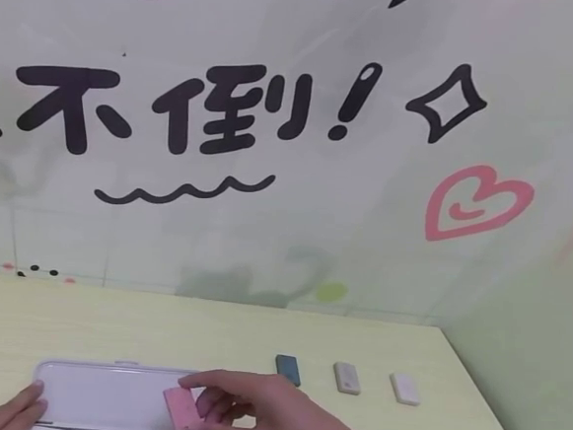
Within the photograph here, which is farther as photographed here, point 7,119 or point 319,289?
point 319,289

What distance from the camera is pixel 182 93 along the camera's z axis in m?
0.428

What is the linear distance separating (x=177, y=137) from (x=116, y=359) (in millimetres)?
281

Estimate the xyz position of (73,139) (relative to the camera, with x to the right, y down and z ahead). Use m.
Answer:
(-0.211, -0.087, 0.437)

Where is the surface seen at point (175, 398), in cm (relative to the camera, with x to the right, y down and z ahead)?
(-9.4, 18.1, 38.4)

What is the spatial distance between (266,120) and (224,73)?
0.072 metres

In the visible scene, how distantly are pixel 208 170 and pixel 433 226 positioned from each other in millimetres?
284

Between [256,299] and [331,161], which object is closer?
[331,161]

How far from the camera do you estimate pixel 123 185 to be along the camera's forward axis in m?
0.482

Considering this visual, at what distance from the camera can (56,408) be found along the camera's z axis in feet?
1.322

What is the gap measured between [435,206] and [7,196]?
49.0 centimetres

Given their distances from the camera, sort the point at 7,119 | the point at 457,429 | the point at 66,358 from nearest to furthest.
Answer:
1. the point at 7,119
2. the point at 66,358
3. the point at 457,429

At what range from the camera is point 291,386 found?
371mm

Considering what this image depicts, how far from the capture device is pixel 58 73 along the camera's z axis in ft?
1.290

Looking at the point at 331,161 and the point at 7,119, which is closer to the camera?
the point at 7,119

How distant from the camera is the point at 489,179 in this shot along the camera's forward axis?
0.586 m

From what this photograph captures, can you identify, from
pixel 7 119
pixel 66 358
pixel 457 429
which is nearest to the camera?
pixel 7 119

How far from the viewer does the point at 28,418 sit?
0.366 metres

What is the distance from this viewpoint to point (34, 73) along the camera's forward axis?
0.386m

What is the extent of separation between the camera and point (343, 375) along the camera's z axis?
22.97 inches

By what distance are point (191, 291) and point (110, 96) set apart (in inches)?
12.47

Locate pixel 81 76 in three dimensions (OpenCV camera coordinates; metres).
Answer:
(-0.182, -0.141, 0.400)

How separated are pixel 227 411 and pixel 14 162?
1.156 ft
